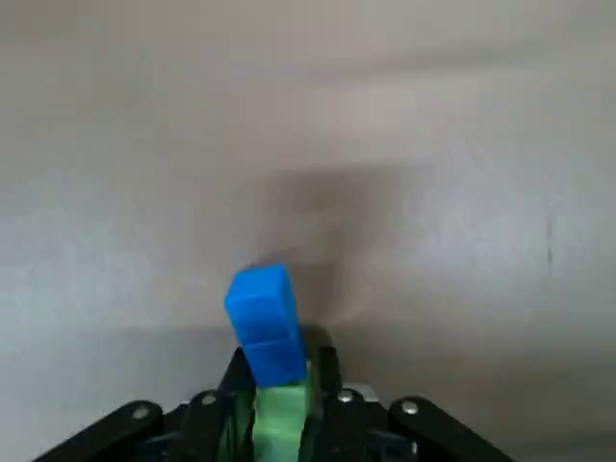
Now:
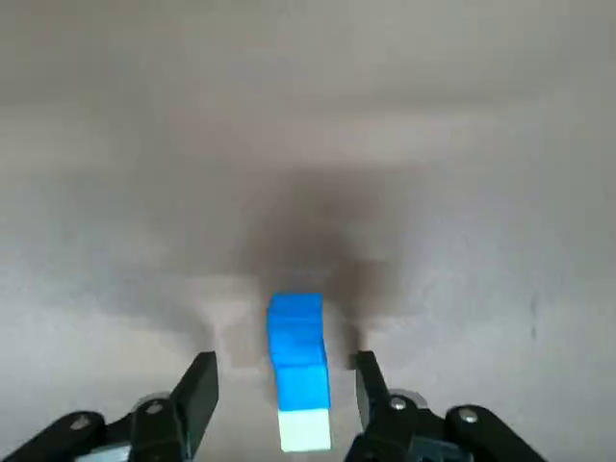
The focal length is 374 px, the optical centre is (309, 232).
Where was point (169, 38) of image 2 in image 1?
out of view
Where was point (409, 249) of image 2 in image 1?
[401, 144]
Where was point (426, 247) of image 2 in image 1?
[422, 141]
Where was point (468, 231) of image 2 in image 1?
[471, 119]
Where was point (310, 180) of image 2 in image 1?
[281, 63]
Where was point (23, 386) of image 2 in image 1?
[3, 313]
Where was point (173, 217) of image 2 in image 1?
[129, 118]
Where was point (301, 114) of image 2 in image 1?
out of view
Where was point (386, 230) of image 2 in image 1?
[373, 122]
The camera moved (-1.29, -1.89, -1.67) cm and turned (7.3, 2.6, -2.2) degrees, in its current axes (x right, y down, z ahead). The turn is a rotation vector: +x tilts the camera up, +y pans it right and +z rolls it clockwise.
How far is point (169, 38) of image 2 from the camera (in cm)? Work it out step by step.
In image 1: out of view, so can't triangulate
Estimated depth ~ 12.7 cm
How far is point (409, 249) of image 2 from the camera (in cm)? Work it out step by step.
In image 1: (401, 144)
Lens distortion: small
Without the rotation = (401, 144) rotated by (-7.3, -2.6, 2.2) degrees = (384, 197)
Disparity in y = 197 - 249 = -52 px
Pixels from centre = 197 - 232 = -35 px
Depth = (focal length * move down - pixels from centre * move ahead) / disparity = (374 * (-1.89) - (-35) * (-1.67)) / (-52) = (-706.86 - 58.45) / (-52) = -765.31 / (-52) = 14.7 cm
